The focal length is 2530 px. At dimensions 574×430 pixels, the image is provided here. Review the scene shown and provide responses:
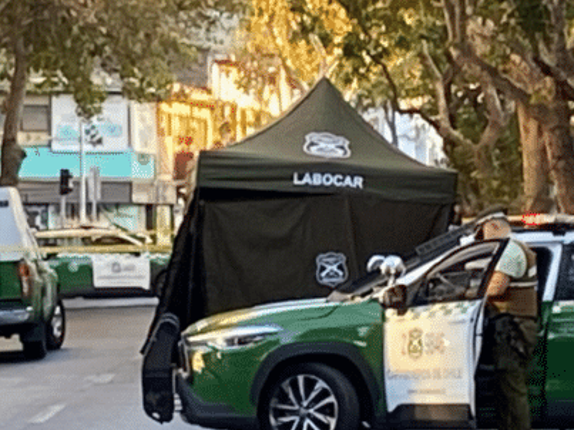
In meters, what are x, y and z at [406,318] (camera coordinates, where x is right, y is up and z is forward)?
(0.82, -0.71, 17.29)

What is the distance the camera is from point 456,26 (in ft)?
129

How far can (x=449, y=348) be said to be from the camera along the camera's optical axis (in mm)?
17132

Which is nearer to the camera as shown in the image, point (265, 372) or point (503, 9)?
point (265, 372)

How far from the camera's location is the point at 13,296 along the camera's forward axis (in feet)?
103

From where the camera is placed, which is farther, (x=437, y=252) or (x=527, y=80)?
(x=527, y=80)

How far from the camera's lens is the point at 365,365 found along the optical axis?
17.3m

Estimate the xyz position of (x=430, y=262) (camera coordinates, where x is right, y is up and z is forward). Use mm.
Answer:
(1007, -334, 17721)

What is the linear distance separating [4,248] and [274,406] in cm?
1477

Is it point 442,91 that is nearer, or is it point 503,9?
point 503,9

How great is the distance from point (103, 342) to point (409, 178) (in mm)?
12310

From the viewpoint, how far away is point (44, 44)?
56892 mm

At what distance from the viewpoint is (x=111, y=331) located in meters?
40.4

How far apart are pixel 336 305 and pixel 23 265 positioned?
14750mm

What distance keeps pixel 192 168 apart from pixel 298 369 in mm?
7359

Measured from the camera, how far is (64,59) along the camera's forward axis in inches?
2220

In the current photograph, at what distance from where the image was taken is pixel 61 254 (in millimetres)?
51172

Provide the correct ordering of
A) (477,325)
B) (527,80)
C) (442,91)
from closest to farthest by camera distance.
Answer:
(477,325), (527,80), (442,91)

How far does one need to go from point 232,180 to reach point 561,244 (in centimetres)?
724

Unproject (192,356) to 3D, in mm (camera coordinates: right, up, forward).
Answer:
(-651, -982, 17540)

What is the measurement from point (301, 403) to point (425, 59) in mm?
34927

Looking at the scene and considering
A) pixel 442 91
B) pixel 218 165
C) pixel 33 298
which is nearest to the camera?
pixel 218 165

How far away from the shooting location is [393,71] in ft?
205
